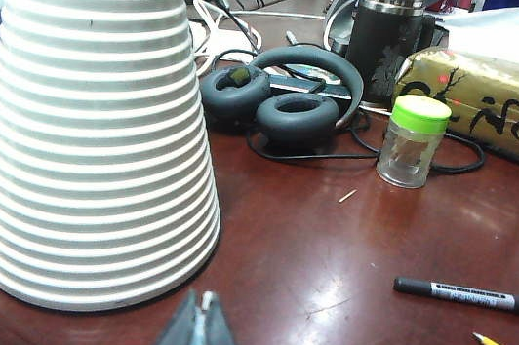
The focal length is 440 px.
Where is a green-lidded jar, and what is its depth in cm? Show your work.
Pixel: (419, 118)
Edge pixels: (397, 185), (426, 96)
Size in the image = √((426 - 397)² + (185 - 96)²) = 94 px
Physical size ≈ 9.0 cm
Distance from the camera = focal length · physical size / size in the image = 440 · 9.0 / 94 = 42.1 cm
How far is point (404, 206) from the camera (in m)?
0.40
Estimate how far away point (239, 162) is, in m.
0.44
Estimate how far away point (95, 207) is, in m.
0.25
